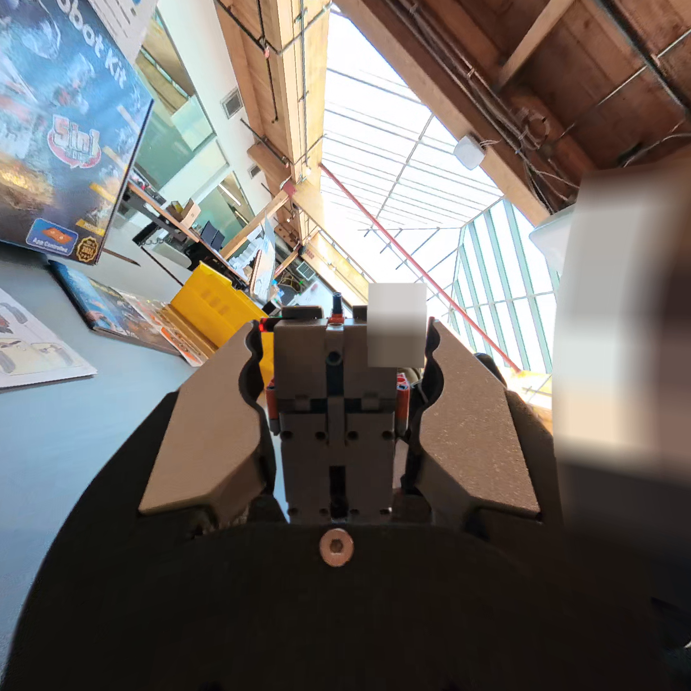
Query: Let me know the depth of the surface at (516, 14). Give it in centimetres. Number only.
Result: 203.6
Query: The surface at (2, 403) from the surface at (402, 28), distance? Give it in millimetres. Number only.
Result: 3232
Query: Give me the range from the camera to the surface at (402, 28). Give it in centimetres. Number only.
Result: 219.5
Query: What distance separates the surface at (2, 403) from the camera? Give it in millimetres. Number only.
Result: 164
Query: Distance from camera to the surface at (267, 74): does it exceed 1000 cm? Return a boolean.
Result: false
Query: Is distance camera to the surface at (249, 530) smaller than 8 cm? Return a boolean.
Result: true
